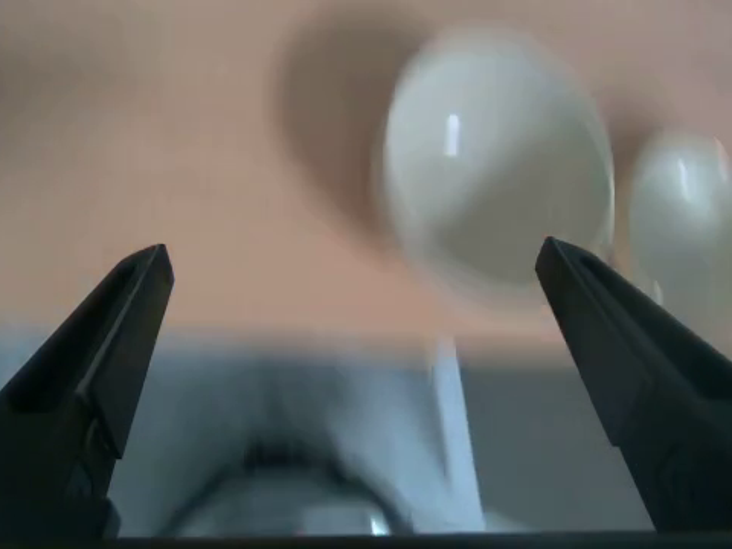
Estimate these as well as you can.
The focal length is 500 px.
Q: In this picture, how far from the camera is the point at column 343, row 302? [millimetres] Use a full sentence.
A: From where the picture was taken, the point at column 343, row 302 is about 255 mm away.
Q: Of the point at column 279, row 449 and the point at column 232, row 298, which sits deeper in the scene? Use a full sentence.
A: From the camera's viewpoint, the farther of the point at column 279, row 449 and the point at column 232, row 298 is the point at column 279, row 449.
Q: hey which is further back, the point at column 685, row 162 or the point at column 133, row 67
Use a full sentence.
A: From the camera's viewpoint, the farther of the point at column 685, row 162 and the point at column 133, row 67 is the point at column 685, row 162.
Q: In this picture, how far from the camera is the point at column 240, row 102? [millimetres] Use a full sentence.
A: From where the picture was taken, the point at column 240, row 102 is about 249 mm away.
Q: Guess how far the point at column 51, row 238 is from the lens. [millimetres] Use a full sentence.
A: The point at column 51, row 238 has a depth from the camera of 202 mm.
